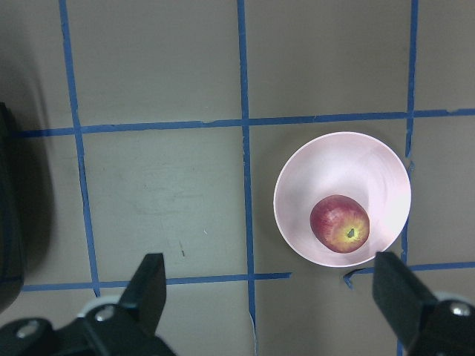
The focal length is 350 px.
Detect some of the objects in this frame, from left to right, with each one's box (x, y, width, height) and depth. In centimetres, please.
- black curved object: [0, 102, 24, 210]; 45.2 cm
- pink plate: [274, 132, 137, 135]; 50.9 cm
- red apple: [310, 195, 60, 58]; 45.1 cm

